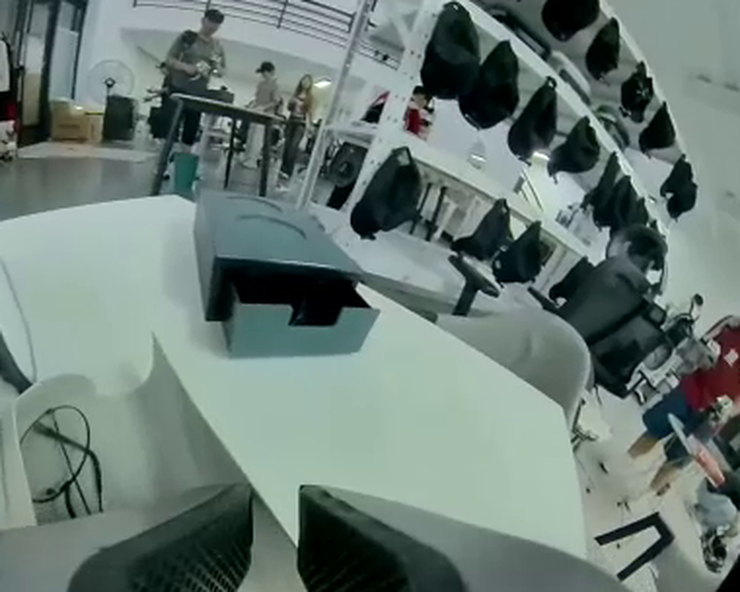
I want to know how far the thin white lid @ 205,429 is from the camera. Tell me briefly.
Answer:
Somewhere near 0.157 m.
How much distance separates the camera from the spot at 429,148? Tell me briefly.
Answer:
Depth: 0.852 m.
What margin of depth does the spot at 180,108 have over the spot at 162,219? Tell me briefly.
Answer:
0.857 m farther.
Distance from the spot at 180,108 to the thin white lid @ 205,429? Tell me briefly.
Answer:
My estimate is 1.798 m.
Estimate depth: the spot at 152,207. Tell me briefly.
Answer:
The camera is 0.439 m from the spot at 152,207.
